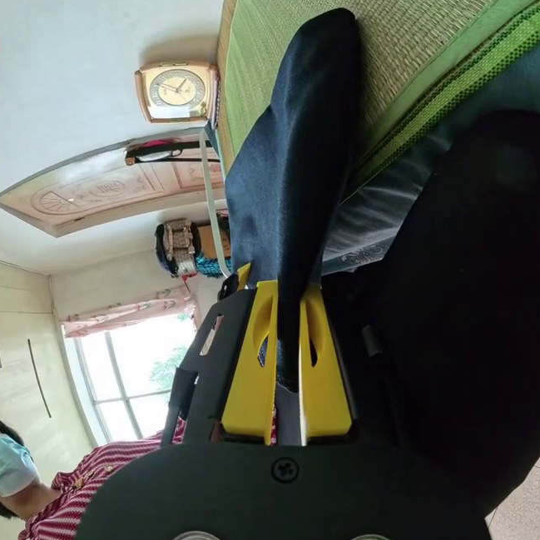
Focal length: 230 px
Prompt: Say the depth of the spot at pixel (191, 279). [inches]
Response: 158.6 in

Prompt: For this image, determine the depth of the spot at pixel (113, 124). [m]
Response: 1.294 m

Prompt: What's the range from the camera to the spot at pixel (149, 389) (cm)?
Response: 390.3 cm

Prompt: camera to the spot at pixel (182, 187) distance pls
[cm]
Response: 261.1 cm

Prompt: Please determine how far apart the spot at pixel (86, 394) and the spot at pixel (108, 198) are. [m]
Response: 4.027 m

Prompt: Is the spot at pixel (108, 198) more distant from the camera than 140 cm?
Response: yes

